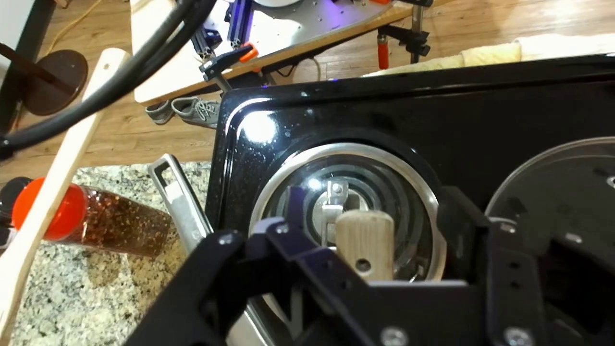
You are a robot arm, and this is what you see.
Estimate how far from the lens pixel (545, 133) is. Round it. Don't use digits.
thirteen inches
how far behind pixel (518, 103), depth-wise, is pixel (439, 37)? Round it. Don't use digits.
forty-three inches
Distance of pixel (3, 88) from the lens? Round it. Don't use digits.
sixty-seven inches
